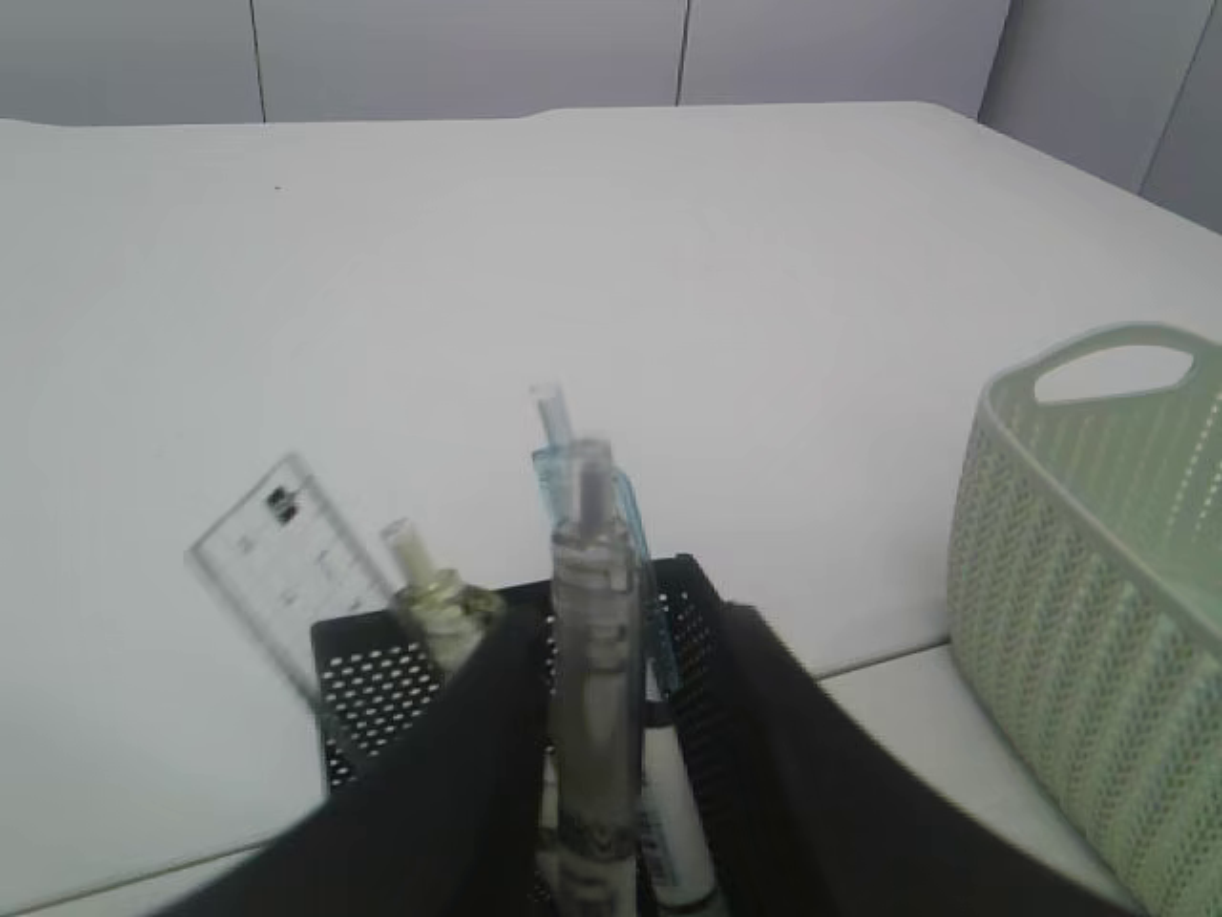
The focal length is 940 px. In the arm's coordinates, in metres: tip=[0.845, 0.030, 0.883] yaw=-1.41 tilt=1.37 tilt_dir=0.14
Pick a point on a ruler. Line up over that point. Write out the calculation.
Ruler: pixel (289, 575)
Spot straight below the gripper: (629, 675)
Error right in the image ≈ -0.048 m
Error up in the image ≈ 0.017 m
Image right, in the arm's axes = (cos(yaw), sin(yaw)) = (cos(-1.41), sin(-1.41)) = (0.160, -0.987)
Image up, in the arm's axes = (-sin(yaw), cos(yaw)) = (0.987, 0.160)
Move = error right × image right + error up × image up = -0.048 × (0.160, -0.987) + 0.017 × (0.987, 0.160) = (0.009, 0.050) m
Target = tip + move = (0.845, 0.030) + (0.009, 0.050) = (0.854, 0.080) m
Length of the move = √(0.009² + 0.050²) = 0.051 m
Lined up already (within 0.02 m)? 0.051 ≥ 0.02, so no
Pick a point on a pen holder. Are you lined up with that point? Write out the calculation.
Pen holder: pixel (384, 698)
Spot straight below the gripper: (629, 675)
Error right in the image ≈ -0.035 m
Error up in the image ≈ 0.021 m, after correcting for the viewing angle (in raw pixels, the point is below the landing spot)
Image right, in the arm's axes = (cos(yaw), sin(yaw)) = (cos(-1.41), sin(-1.41)) = (0.160, -0.987)
Image up, in the arm's axes = (-sin(yaw), cos(yaw)) = (0.987, 0.160)
Move = error right × image right + error up × image up = -0.035 × (0.160, -0.987) + 0.021 × (0.987, 0.160) = (0.015, 0.038) m
Target = tip + move = (0.845, 0.030) + (0.015, 0.038) = (0.860, 0.068) m
Length of the move = √(0.015² + 0.038²) = 0.041 m
Lined up (within 0.02 m)? 0.041 ≥ 0.02, so no
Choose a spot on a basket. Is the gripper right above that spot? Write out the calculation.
Basket: pixel (1098, 575)
Spot straight below the gripper: (629, 675)
Error right in the image ≈ 0.120 m
Error up in the image ≈ 0.089 m
Image right, in the arm's axes = (cos(yaw), sin(yaw)) = (cos(-1.41), sin(-1.41)) = (0.160, -0.987)
Image up, in the arm's axes = (-sin(yaw), cos(yaw)) = (0.987, 0.160)
Move = error right × image right + error up × image up = 0.120 × (0.160, -0.987) + 0.089 × (0.987, 0.160) = (0.107, -0.104) m
Target = tip + move = (0.845, 0.030) + (0.107, -0.104) = (0.952, -0.074) m
Length of the move = √(0.107² + (-0.104)²) = 0.149 m
Lined up (within 0.02 m)? 0.149 ≥ 0.02, so no
